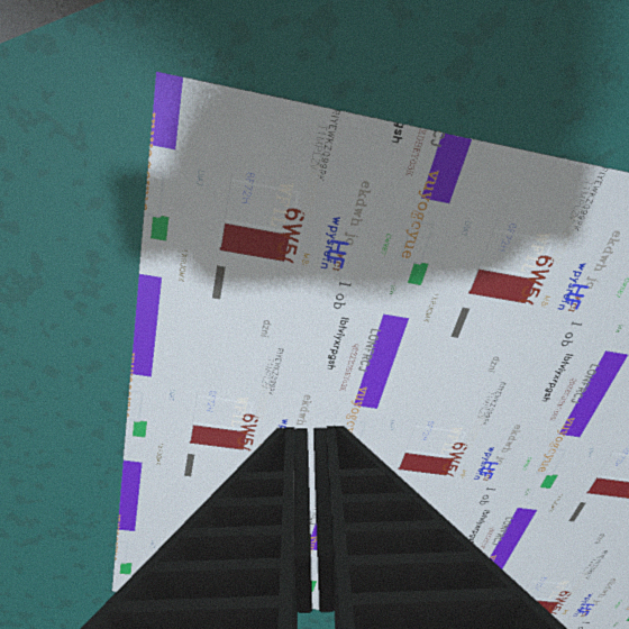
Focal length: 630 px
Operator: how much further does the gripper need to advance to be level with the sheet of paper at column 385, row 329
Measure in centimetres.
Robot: 7.9 cm
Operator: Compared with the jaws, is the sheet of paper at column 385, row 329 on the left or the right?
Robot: Right
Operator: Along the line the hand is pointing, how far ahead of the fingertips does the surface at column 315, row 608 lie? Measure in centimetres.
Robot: 8.5 cm
